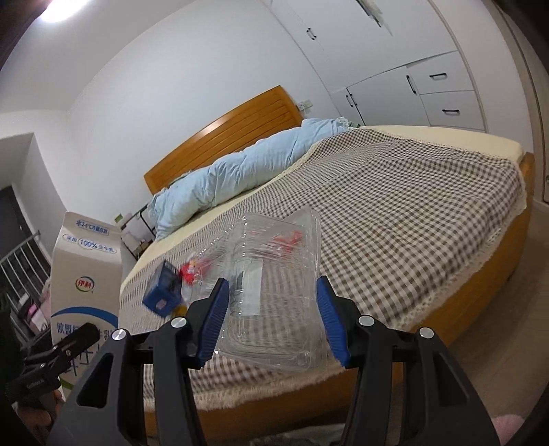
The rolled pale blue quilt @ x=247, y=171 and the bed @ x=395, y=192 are 77 cm apart.
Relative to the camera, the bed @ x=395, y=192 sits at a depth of 38 cm.
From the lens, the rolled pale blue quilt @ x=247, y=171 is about 102 cm away.
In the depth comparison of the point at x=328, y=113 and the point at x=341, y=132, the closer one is the point at x=341, y=132.
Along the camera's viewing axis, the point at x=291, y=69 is 177 cm out.
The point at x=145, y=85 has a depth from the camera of 162 cm.
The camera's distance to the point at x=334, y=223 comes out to 42 cm.
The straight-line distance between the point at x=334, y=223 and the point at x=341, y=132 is 67 cm.
